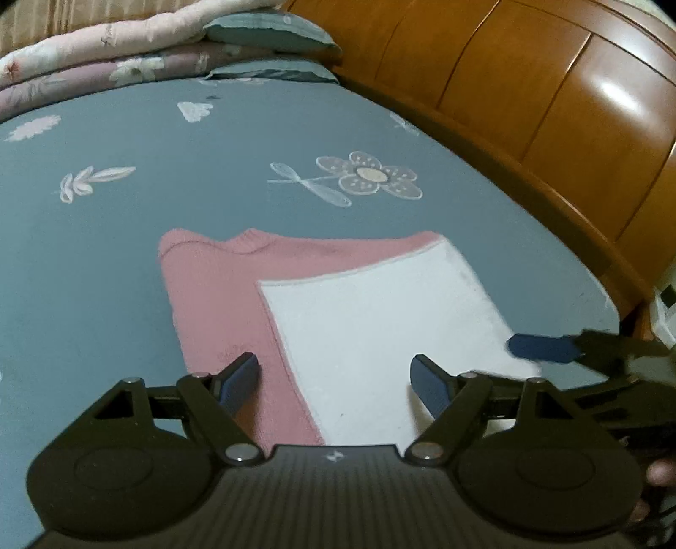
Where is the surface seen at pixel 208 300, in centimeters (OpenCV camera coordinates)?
(-7.6, 0.9, 17.9)

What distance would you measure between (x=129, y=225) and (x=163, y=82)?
667 millimetres

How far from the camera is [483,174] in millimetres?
610

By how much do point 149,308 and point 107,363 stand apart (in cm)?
5.8

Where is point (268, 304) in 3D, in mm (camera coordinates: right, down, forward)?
(-39, 11, 186)

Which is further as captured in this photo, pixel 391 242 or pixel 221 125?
pixel 221 125

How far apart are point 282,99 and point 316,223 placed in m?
0.499

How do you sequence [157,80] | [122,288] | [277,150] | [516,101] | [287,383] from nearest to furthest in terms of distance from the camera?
1. [287,383]
2. [122,288]
3. [277,150]
4. [516,101]
5. [157,80]

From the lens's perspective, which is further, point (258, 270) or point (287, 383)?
point (258, 270)

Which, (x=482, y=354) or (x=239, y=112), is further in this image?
(x=239, y=112)

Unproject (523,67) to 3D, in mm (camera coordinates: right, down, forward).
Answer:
(402, -465, 461)

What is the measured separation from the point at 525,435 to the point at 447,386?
0.047 meters

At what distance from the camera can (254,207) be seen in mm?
331

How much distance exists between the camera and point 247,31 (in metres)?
0.662

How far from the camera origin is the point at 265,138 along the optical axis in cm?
46.2

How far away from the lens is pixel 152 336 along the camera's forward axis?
202 millimetres

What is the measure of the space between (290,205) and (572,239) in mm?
523

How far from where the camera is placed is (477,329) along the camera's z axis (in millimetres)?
217

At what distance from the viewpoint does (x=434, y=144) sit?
653mm

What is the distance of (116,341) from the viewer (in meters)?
0.189

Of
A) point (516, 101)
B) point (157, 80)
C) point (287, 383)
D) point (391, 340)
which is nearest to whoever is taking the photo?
point (287, 383)

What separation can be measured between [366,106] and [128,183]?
0.664 meters

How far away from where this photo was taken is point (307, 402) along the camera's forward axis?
14.9cm
